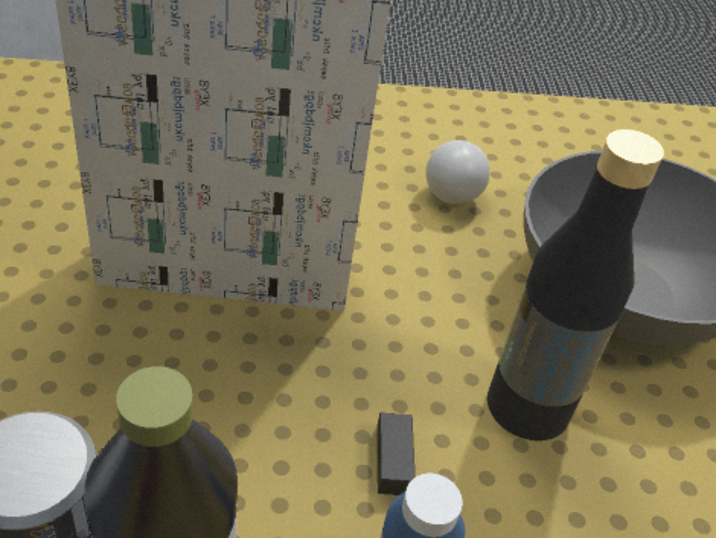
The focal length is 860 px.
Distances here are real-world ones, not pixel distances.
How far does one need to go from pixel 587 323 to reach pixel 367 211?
28.4cm

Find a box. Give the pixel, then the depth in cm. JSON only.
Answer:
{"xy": [221, 102], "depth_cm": 54.0}

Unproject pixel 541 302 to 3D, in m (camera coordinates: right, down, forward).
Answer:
(0.111, 0.020, 0.528)

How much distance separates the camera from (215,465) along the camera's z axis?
1.222ft

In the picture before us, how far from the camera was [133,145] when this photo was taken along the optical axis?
0.566 metres

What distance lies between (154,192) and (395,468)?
0.249m

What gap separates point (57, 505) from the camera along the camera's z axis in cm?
39.9

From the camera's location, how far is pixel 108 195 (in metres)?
0.598

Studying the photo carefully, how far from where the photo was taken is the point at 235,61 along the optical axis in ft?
1.704

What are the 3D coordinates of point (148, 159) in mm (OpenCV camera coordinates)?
(-142, -74, 574)

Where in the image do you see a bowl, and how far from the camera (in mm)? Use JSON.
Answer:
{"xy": [675, 250], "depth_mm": 746}

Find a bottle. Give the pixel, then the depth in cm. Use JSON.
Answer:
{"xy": [163, 503], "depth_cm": 35.4}

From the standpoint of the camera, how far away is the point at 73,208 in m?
0.722

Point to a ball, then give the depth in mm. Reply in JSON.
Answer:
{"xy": [457, 172], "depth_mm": 740}

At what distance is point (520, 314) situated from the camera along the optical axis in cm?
55.6

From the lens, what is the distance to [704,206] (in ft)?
2.418
